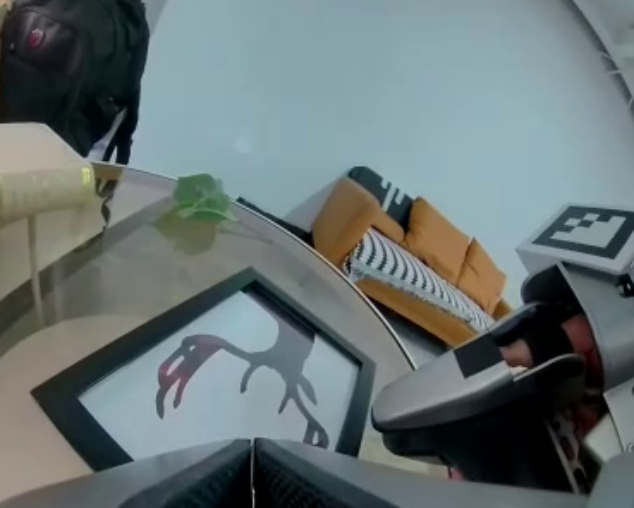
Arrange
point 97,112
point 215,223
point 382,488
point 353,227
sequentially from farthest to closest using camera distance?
point 353,227
point 97,112
point 215,223
point 382,488

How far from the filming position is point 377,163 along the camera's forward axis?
174.4cm

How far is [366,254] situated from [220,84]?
48.82 inches

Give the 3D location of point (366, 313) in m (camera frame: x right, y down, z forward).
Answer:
(0.074, 0.083, 0.376)

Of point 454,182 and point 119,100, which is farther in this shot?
point 454,182

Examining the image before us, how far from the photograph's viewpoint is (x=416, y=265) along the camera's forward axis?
1.498m

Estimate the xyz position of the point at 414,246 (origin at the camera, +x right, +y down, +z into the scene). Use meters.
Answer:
(0.609, -0.059, 1.667)

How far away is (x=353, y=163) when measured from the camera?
5.700ft

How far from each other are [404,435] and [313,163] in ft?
5.684

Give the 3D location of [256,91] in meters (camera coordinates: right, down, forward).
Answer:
(-0.311, -0.991, 1.485)

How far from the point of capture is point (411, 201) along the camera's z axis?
5.984ft

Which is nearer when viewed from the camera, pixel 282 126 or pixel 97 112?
pixel 97 112

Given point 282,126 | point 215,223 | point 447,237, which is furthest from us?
point 447,237

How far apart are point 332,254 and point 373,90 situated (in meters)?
1.087

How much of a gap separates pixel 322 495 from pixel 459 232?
6.800 feet

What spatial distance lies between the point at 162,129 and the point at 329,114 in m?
1.018

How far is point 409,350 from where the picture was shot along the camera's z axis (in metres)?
1.486

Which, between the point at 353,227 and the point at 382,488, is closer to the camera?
the point at 382,488

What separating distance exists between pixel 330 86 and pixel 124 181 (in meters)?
1.556

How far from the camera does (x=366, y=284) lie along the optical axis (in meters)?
1.288

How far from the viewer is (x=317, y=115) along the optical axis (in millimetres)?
1597

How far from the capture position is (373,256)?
1.244 meters

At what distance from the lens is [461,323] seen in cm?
145.9
